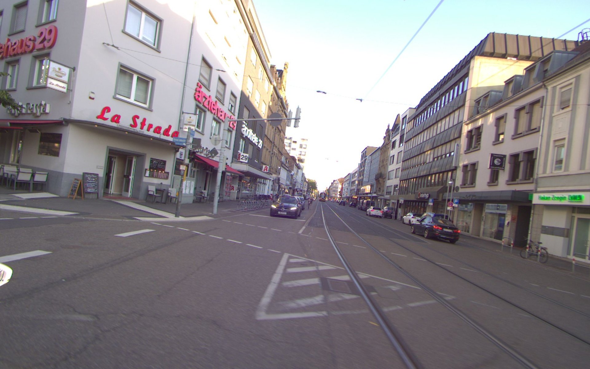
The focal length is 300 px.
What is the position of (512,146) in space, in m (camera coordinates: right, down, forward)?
(16.77, -3.42, 23.50)

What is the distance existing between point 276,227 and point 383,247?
4544mm

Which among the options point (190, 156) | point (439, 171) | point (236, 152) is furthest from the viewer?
point (439, 171)

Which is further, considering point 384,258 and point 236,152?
point 236,152

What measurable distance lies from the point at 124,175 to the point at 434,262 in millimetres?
16542

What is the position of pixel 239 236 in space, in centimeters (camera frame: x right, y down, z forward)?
(-170, 128, 914)

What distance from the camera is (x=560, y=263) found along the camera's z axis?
1515 cm

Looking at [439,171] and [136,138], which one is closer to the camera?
[136,138]

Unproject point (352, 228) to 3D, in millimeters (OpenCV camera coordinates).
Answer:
(3162, 1975, 17159)

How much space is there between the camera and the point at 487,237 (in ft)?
82.9

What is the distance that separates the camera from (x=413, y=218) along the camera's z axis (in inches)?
1296

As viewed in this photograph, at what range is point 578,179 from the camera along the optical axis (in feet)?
56.0

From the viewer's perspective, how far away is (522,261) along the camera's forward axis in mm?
14109

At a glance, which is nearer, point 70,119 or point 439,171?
point 70,119

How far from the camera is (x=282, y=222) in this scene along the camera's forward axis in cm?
1586

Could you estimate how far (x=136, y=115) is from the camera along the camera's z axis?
14106mm

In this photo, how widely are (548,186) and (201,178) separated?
76.4 feet

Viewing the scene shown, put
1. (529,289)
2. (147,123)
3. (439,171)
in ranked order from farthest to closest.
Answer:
(439,171) > (147,123) > (529,289)

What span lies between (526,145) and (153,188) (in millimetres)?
25136

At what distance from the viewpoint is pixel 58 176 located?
1321 centimetres

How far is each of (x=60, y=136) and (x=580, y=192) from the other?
2568cm

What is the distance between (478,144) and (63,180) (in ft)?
104

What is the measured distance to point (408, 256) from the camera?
976 centimetres
